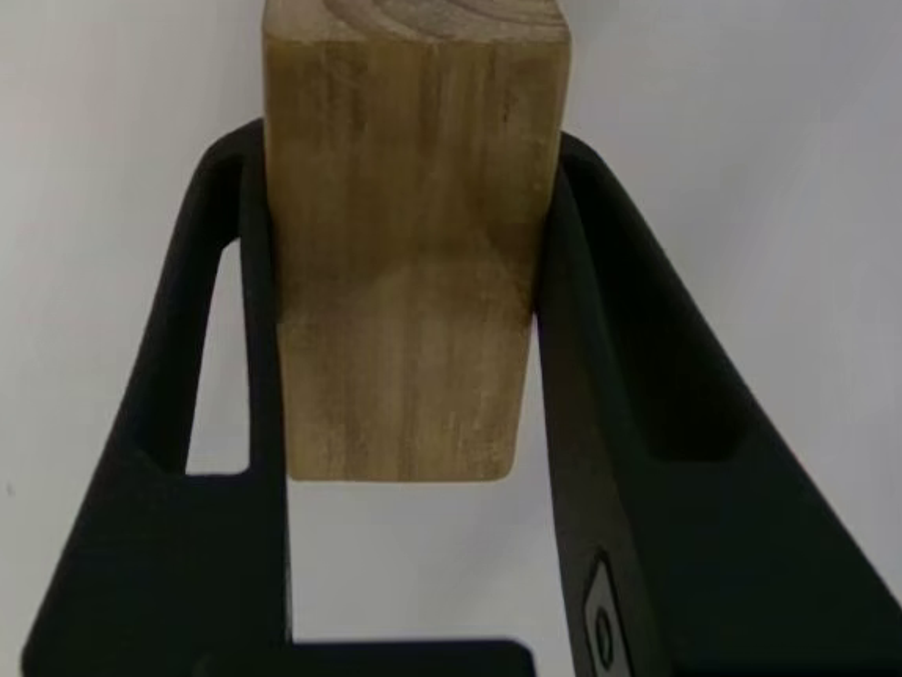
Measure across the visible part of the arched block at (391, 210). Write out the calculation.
True span ≈ 2.7 cm
Opposite edges: (271, 210), (546, 210)
Span in the image = 546 - 271 = 275 px
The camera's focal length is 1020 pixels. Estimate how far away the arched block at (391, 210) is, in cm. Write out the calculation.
Depth = focal length * true span / span in the image = 1020 * 2.7 / 275 = 10.0 cm
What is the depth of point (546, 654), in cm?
25.4
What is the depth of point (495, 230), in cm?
10.2
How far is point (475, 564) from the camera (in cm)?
23.9
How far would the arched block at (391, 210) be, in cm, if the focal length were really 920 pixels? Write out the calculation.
Depth = focal length * true span / span in the image = 920 * 2.7 / 275 = 9.0 cm
